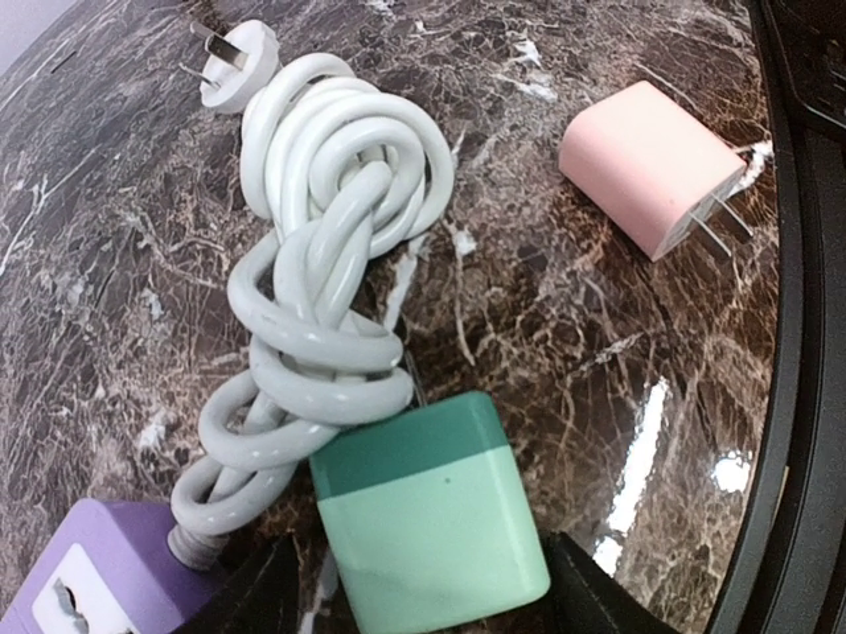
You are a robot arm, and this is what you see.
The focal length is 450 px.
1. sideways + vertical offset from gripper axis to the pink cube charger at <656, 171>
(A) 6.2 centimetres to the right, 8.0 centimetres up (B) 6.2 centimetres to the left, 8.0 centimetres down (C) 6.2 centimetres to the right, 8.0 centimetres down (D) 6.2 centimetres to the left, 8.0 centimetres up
(A)
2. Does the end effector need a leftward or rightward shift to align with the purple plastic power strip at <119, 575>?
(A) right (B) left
(B)
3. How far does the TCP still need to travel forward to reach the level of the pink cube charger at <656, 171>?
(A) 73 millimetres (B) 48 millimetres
(B)
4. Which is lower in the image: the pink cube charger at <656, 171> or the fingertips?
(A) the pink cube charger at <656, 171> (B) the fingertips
(B)
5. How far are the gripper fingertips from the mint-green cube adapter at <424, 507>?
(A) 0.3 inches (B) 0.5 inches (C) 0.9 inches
(C)
